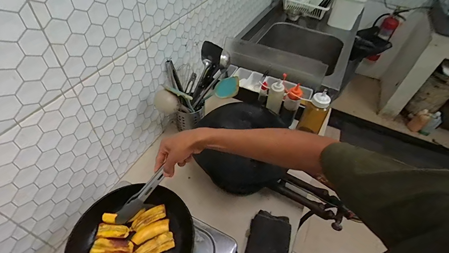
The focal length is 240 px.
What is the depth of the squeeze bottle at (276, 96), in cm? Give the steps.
Opposite edges: (284, 73), (275, 113)
Actual size ≈ 17.1 cm
Apparent size = √((284 - 275)² + (113 - 73)²) = 41 px
Distance = focal length × actual size / apparent size = 240 × 17.1 / 41 = 100.1 cm
